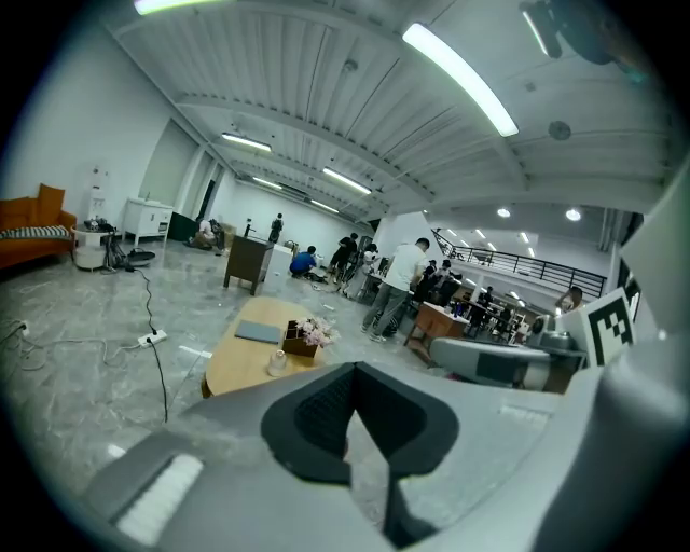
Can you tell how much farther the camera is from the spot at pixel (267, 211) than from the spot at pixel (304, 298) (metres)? 2.29
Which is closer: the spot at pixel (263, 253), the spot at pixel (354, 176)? spot at pixel (263, 253)
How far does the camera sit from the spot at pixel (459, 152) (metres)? 1.54
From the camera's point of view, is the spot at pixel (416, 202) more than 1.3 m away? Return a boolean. True
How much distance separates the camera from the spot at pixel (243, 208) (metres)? 4.91
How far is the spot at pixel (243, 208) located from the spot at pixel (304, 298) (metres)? 4.62
